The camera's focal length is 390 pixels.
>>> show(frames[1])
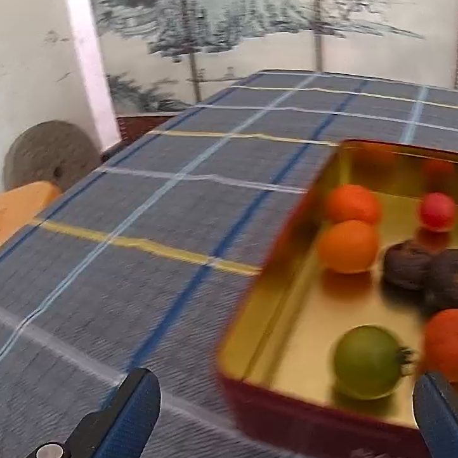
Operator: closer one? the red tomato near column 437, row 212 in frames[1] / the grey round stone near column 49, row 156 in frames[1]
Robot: The red tomato.
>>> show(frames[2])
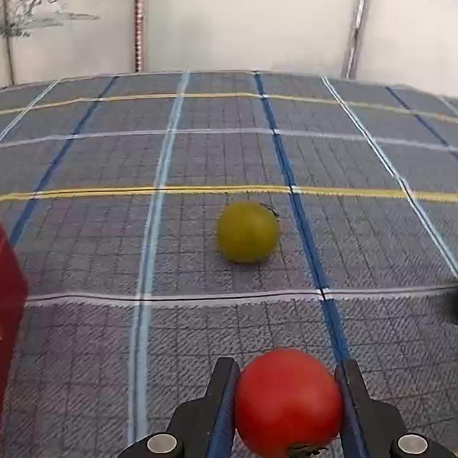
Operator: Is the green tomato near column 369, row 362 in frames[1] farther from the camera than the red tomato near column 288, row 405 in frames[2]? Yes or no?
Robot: Yes.
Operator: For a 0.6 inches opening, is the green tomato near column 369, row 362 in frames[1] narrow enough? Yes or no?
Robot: No.
